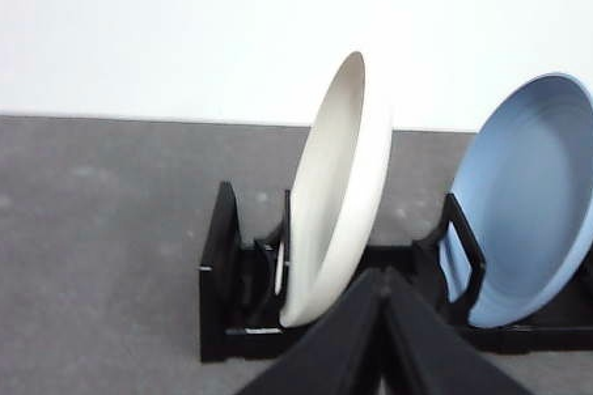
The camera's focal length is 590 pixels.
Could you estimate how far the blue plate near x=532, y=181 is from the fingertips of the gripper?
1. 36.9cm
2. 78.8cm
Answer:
1.
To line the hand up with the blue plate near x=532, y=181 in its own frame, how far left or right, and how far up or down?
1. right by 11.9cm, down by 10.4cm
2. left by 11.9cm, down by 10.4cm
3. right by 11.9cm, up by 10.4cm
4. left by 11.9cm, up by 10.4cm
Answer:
1.
